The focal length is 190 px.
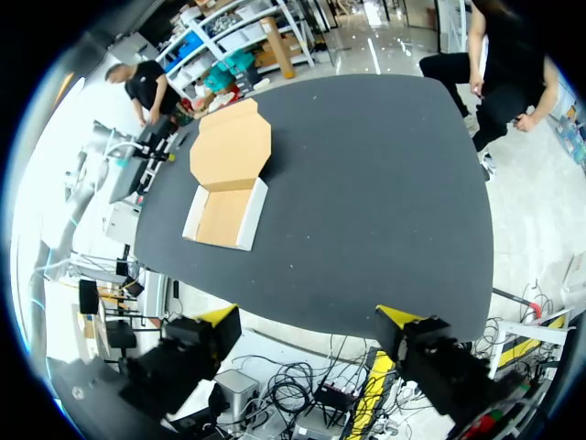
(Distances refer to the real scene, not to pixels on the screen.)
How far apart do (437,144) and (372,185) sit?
18.6 centimetres

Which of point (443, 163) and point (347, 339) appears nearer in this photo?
point (443, 163)

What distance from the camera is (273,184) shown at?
39.7 cm

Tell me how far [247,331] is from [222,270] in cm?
84.2

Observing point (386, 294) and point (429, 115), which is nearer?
point (386, 294)

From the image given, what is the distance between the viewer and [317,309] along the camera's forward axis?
0.297 metres

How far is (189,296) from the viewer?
1388 millimetres

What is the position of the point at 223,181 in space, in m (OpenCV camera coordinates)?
(-0.190, -0.123, 0.401)

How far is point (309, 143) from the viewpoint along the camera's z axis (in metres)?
0.399

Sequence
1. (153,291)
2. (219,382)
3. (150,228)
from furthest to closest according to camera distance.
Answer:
(153,291), (219,382), (150,228)

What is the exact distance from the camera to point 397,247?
0.281 metres

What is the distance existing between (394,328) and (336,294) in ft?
0.726

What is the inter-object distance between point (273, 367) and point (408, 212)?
3.529ft

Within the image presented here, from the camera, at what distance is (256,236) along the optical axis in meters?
0.374

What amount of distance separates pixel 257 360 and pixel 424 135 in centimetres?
128.0

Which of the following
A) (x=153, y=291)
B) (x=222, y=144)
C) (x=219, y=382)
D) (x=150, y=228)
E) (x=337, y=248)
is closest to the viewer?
(x=337, y=248)

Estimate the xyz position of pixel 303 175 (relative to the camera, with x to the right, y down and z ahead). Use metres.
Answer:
(-0.006, -0.121, 0.378)

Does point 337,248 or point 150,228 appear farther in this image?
point 150,228

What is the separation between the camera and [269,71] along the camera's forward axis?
211.6 cm

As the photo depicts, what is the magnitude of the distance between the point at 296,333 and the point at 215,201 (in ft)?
2.823

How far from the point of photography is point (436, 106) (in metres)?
0.320

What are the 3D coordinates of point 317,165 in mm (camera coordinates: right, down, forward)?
(22, -143, 375)

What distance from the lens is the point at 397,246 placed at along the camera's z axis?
28.2cm
